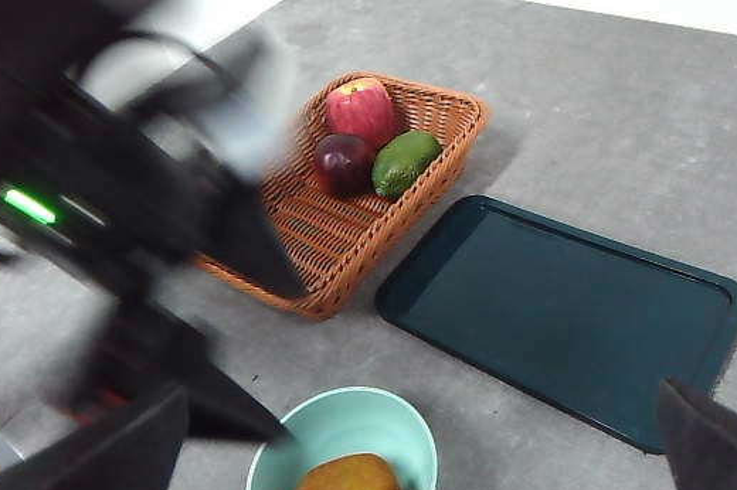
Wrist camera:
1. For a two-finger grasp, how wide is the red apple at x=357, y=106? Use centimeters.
6.6 centimeters
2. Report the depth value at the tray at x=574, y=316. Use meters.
0.506 meters
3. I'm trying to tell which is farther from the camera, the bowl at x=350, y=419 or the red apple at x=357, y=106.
the red apple
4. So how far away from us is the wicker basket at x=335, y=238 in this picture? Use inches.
23.8 inches
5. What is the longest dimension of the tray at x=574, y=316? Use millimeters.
266 millimeters
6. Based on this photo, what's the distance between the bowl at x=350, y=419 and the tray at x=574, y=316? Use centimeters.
19.2 centimeters
